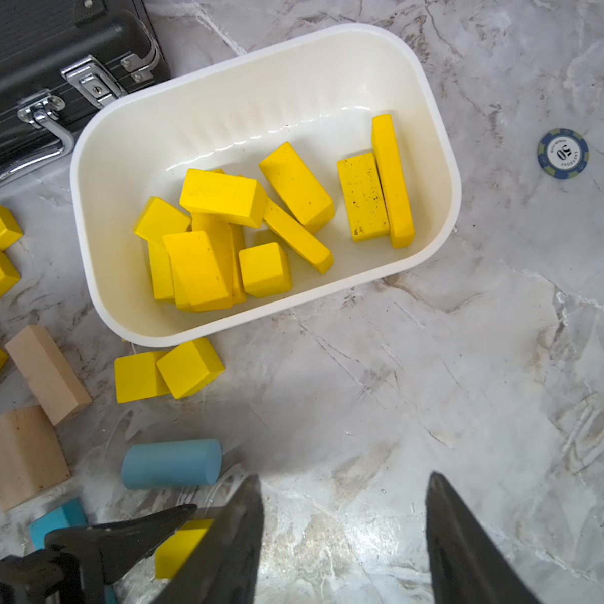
> Is the white bin at x=268, y=93 inside 0.2 m of the manipulator's finger tips?
No.
> Give the pixel coordinates of the blue poker chip.
x=563, y=153
> In the wrist camera image, what side-to-side and up-down translation aligns the tool tip with the yellow building blocks at x=225, y=195? Answer in a sentence.
Move 0.082 m to the left and 0.045 m up to align with the yellow building blocks at x=225, y=195.
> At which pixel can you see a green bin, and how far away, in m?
The camera can't see the green bin from here.
